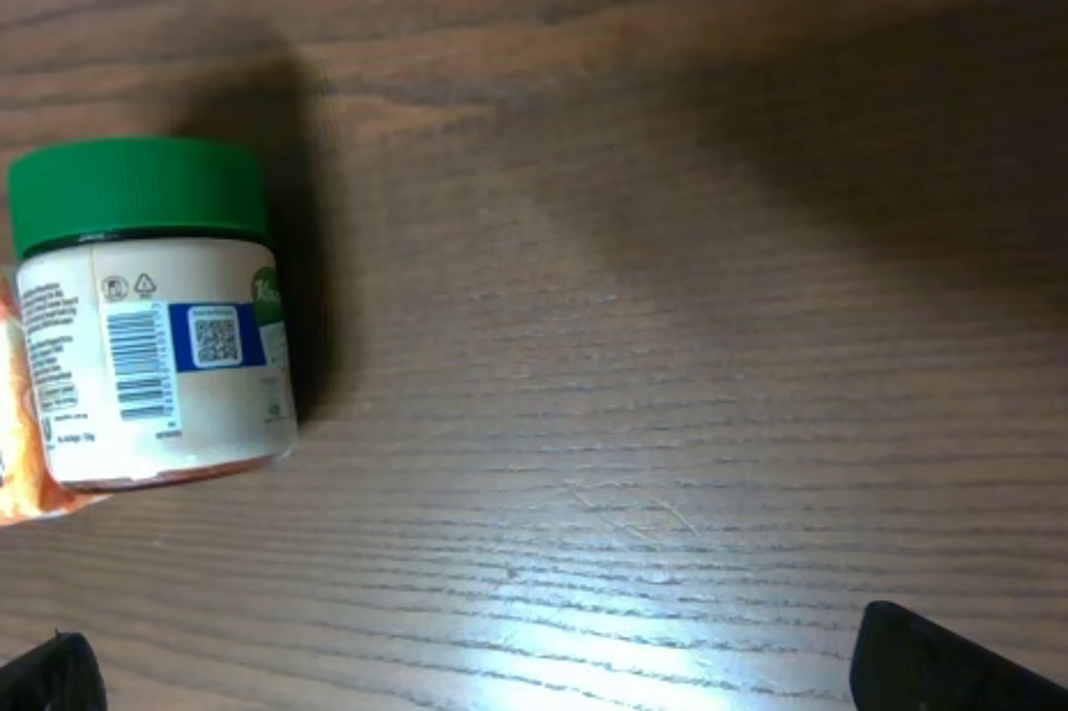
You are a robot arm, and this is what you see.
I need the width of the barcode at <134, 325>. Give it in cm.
Just about 1.2 centimeters.

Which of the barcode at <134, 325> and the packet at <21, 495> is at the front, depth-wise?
the barcode

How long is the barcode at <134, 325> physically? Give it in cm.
Around 2.5 centimeters long.

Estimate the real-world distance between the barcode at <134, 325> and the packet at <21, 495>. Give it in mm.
Estimated: 73 millimeters.

